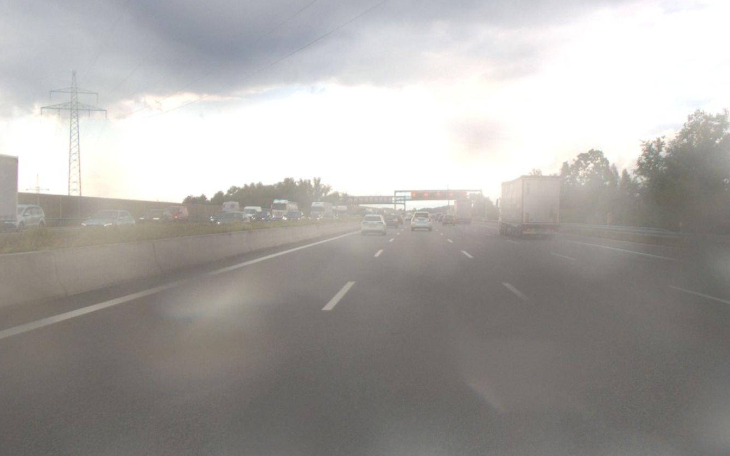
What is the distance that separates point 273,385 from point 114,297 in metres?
8.93

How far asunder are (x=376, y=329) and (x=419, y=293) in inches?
211

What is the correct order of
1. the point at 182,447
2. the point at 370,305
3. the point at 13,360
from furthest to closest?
the point at 370,305 > the point at 13,360 > the point at 182,447

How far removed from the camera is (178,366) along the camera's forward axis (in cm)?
890

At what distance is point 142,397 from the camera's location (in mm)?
7538

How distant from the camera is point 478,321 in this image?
12.4 meters

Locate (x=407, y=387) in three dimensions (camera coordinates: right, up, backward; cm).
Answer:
(38, -134, -769)

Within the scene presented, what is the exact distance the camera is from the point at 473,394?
24.5ft

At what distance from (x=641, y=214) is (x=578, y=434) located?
6933cm

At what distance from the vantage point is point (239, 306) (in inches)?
575

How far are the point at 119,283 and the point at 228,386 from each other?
1158 cm

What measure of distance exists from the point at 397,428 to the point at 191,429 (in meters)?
1.46

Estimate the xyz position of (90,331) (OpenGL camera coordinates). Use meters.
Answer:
(-3.49, -1.26, -11.54)

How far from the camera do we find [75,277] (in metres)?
16.8

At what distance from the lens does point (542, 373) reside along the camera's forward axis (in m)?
8.37

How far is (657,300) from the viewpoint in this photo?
15588 mm

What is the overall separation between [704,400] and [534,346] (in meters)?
3.18

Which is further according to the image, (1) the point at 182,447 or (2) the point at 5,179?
(2) the point at 5,179

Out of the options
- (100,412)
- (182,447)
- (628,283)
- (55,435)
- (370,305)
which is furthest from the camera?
(628,283)

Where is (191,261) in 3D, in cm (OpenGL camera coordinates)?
(-483, -89, -2500)

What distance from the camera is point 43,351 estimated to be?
9.88m

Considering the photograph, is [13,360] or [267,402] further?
[13,360]

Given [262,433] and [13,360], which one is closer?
[262,433]
